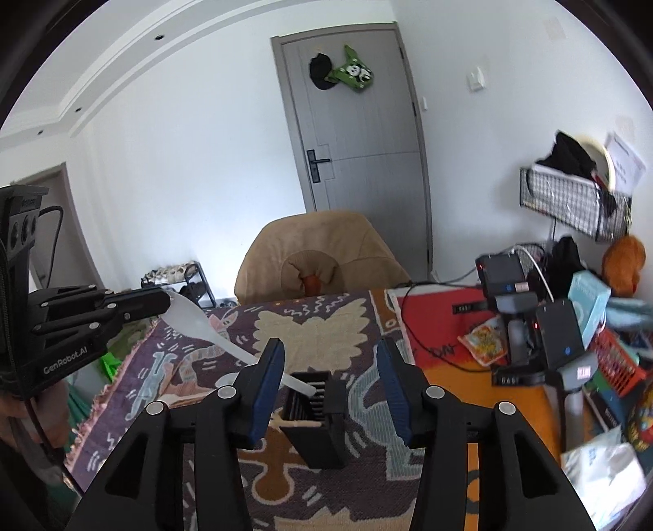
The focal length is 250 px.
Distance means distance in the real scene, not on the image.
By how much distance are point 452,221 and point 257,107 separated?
1467 mm

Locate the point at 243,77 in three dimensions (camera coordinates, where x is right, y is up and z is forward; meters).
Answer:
(-0.606, 1.419, 1.244)

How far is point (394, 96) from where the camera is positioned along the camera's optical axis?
1295 mm

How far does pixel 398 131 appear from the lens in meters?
1.42

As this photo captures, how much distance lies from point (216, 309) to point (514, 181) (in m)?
1.03

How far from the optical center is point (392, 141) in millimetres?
1457

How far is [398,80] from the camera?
1.23 m

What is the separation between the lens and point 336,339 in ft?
1.58

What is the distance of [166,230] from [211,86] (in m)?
1.25

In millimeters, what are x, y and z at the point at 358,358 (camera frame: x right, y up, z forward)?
(49, -135, 427)

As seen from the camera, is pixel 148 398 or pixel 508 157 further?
pixel 508 157

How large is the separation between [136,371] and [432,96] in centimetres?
174.9

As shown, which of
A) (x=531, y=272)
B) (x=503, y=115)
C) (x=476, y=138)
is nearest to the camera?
(x=531, y=272)

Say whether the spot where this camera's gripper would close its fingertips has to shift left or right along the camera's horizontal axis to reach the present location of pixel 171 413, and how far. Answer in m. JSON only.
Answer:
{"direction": "left", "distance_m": 0.051}

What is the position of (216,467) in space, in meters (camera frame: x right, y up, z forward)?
(-0.027, -0.043, 0.042)

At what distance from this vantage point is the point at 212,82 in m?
1.25

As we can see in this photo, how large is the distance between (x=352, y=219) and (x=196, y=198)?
155.1cm

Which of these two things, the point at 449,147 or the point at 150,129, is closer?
the point at 449,147

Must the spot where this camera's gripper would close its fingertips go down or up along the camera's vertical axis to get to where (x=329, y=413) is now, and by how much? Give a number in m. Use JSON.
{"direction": "down", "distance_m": 0.086}

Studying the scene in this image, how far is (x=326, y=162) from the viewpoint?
5.085 feet

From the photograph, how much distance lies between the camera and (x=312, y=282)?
2.585 feet

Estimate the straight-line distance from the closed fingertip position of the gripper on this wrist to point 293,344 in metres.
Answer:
0.38

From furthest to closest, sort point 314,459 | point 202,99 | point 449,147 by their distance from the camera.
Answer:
point 202,99, point 449,147, point 314,459

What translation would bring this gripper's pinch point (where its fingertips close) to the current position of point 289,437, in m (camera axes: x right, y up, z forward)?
(-0.041, -0.117, 0.083)

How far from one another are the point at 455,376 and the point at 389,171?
1.52 m

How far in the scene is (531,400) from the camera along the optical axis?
0.26 meters

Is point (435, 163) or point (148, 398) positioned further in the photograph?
point (435, 163)
